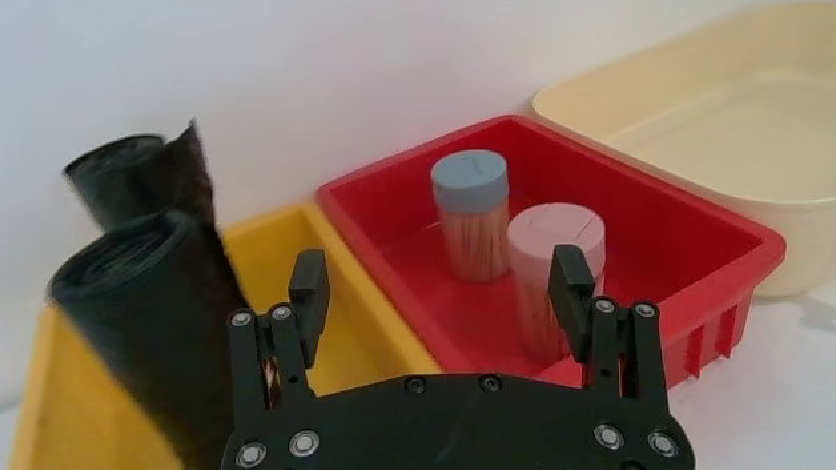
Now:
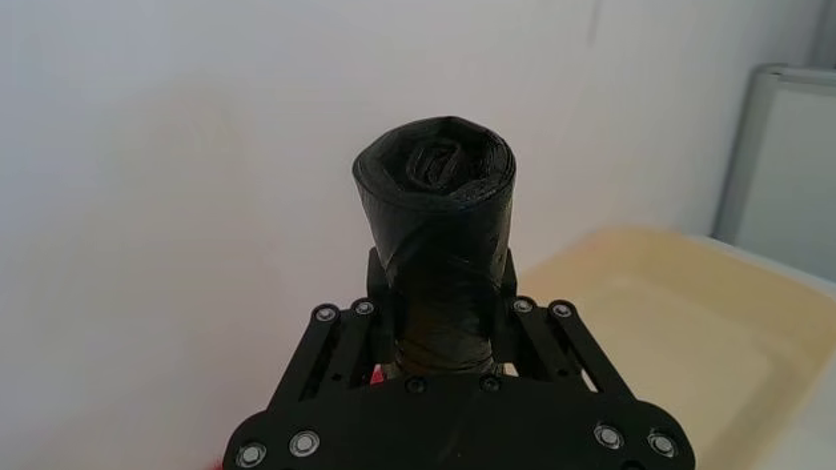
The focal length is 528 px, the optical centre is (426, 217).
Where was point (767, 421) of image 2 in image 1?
out of view
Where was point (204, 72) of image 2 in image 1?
out of view
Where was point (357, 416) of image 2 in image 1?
on the gripper
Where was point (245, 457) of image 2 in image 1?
on the gripper
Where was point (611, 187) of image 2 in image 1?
out of view
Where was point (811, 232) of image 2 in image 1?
out of view
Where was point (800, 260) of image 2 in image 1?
out of view
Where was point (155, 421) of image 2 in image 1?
[266, 125]
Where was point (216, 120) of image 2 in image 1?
out of view
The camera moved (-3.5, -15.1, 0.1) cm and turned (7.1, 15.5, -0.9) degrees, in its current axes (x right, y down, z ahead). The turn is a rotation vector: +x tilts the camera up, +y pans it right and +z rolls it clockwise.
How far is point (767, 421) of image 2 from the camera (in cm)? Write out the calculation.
In image 1: out of view, so can't triangulate
Estimated depth ~ 43.8 cm
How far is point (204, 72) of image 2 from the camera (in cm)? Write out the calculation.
In image 1: out of view, so can't triangulate
Estimated depth ~ 28.2 cm
